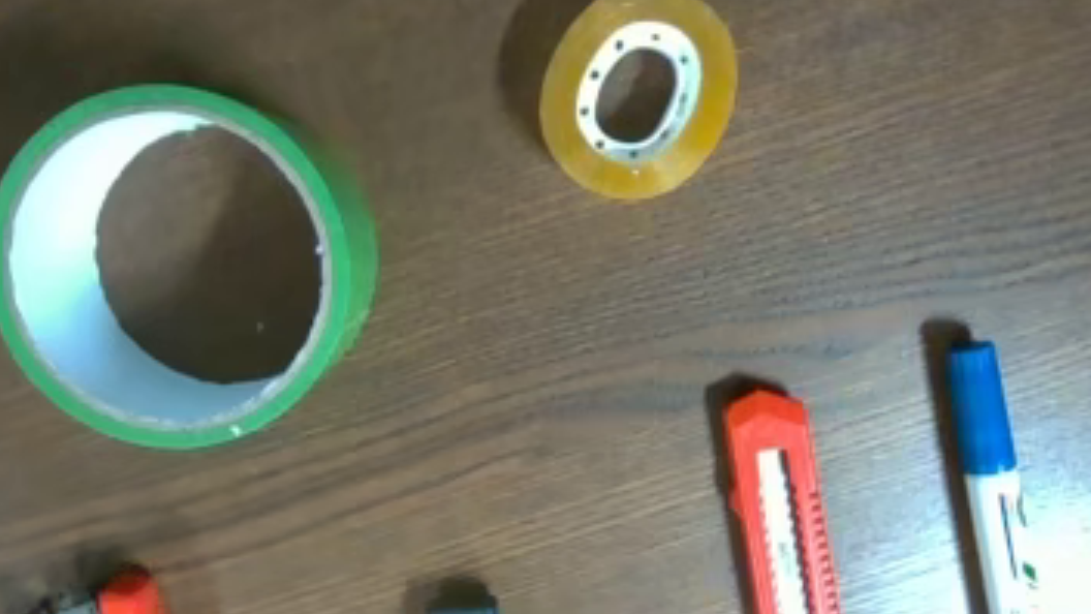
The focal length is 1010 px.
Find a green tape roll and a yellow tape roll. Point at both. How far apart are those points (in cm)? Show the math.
Green tape roll: pixel (165, 410), depth ≈ 26.0 cm
Yellow tape roll: pixel (649, 17), depth ≈ 27.0 cm
Gap across the image ≈ 16.4 cm
Depth gap = 27.0 - 26.0 = 1.0 cm
Total distance = √(gap across the image² + depth gap²) = √(16.4² + 1.0²) = 16.4 cm
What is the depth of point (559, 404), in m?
0.304
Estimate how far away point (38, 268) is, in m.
0.257
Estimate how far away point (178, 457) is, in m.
0.303
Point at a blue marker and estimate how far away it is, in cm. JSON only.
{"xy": [984, 441], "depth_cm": 29.5}
